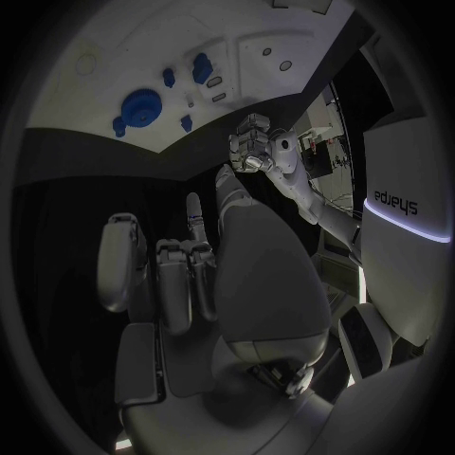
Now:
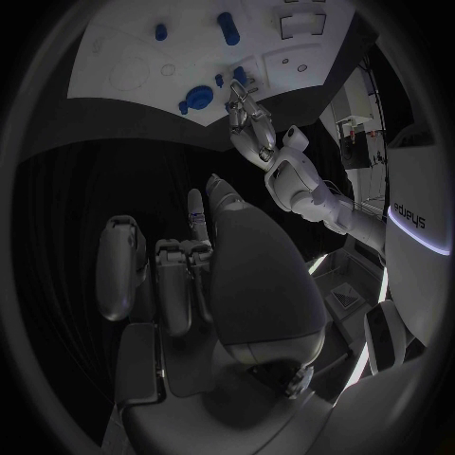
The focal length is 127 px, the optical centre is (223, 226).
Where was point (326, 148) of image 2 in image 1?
hidden
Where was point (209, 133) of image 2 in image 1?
[167, 160]
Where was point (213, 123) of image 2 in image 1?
[169, 148]
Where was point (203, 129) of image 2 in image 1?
[157, 156]
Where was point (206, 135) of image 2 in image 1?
[163, 163]
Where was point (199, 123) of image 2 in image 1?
[150, 149]
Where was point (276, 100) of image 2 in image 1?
[246, 114]
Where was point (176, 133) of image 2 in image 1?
[122, 164]
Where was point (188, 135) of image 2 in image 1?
[138, 166]
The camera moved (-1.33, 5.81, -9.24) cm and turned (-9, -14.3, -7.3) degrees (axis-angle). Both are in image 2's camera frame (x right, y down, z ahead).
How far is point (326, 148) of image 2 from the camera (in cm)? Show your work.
Match in image 1: hidden, so can't triangulate
Depth: about 97.9 cm
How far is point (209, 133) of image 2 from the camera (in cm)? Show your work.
Match in image 1: (167, 160)
Lens distortion: too large to triangulate
Depth: about 46.6 cm
